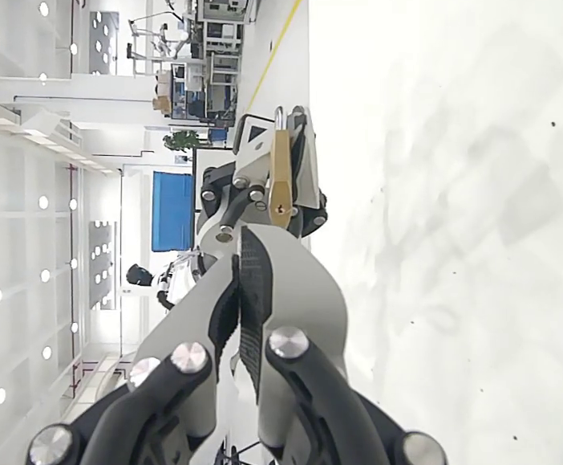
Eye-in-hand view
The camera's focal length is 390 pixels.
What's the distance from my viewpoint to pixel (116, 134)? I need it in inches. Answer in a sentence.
From the viewpoint of this photo, pixel (116, 134) is 225.4 in away.
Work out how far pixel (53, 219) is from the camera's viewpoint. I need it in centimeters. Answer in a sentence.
The z-distance from the camera to pixel (53, 219) is 544.7 cm.
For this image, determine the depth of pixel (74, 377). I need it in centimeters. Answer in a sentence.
From where the picture was taken, pixel (74, 377) is about 574.4 cm away.
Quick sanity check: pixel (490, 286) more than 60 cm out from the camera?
No
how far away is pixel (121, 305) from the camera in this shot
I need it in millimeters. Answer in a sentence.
Relative to the camera, pixel (121, 305) sits at a depth of 5860 mm.
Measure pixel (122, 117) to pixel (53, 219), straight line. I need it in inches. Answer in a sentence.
A straight line from pixel (122, 117) to pixel (53, 219) would be 81.1 in long.
